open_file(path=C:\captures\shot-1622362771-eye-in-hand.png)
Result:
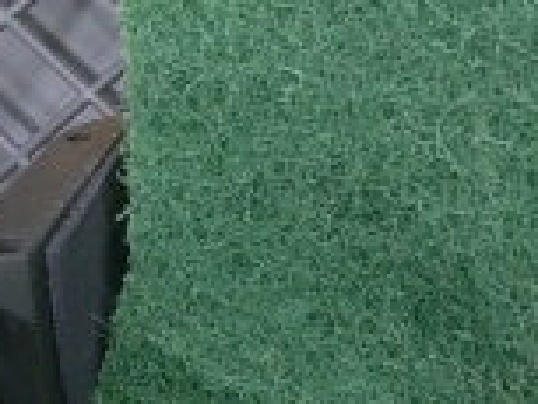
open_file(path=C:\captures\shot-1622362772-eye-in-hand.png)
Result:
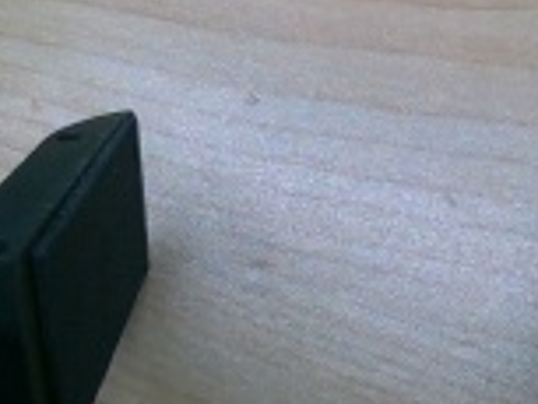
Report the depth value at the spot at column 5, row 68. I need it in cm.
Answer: 12.3 centimeters
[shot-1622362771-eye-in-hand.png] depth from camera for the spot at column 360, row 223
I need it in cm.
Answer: 7.3 centimeters
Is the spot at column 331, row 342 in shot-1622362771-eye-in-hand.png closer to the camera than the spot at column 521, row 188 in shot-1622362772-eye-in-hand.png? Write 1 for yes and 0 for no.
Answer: 1
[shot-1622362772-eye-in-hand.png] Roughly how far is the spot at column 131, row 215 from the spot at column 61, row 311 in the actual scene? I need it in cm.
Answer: 2.1 centimeters
